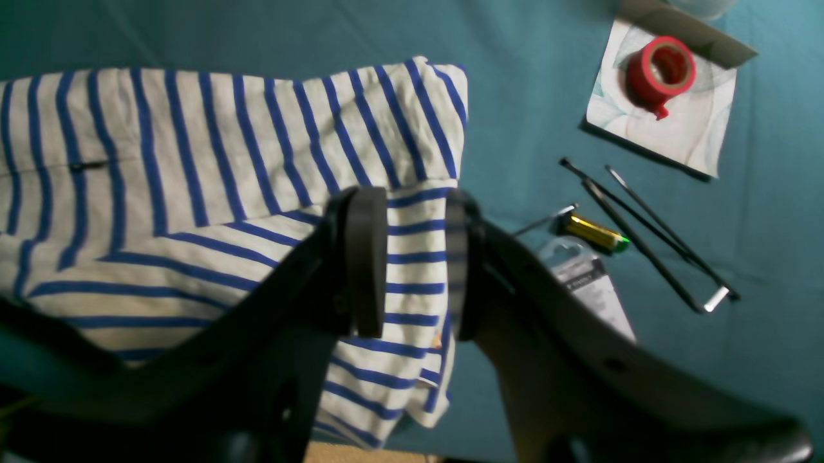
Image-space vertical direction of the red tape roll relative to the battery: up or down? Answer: up
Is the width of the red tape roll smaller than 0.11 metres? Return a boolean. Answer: true
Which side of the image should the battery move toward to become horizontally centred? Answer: left
